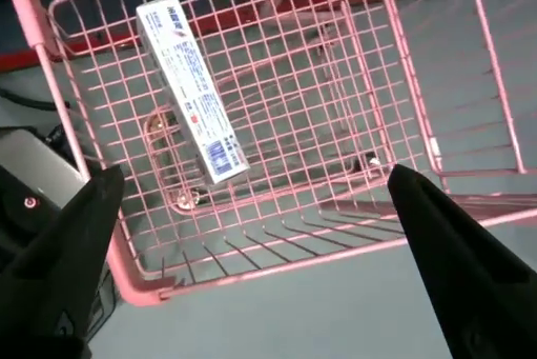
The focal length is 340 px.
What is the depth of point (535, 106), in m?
1.10
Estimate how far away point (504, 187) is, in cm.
105.8
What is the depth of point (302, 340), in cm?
106.1
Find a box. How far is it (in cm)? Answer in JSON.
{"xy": [189, 90], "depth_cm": 35.7}
